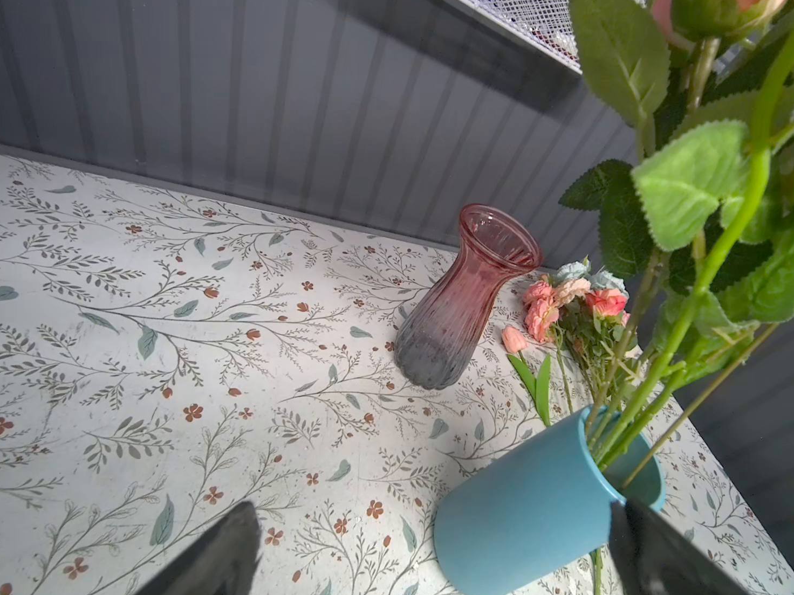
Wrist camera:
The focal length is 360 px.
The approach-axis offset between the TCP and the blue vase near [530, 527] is 0.109 meters.
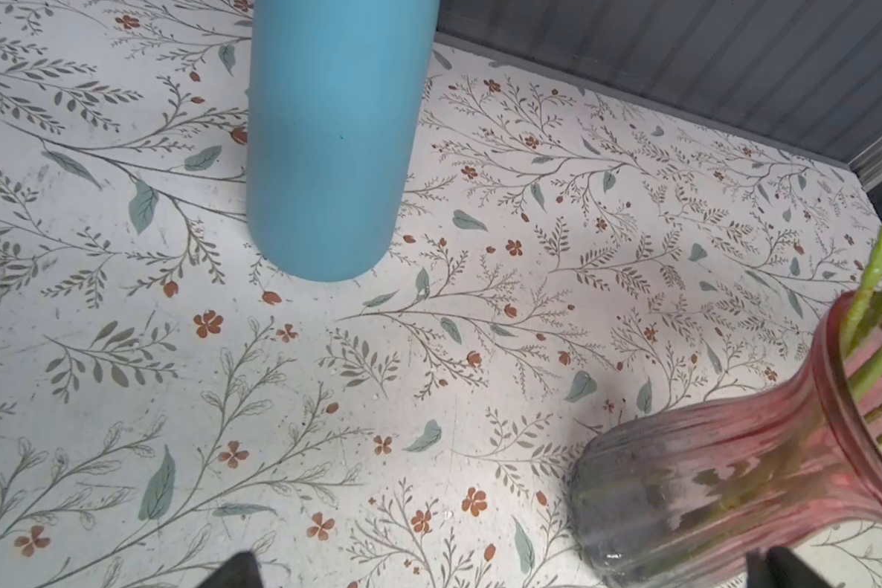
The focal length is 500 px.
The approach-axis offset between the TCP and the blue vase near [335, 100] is 0.183 meters.
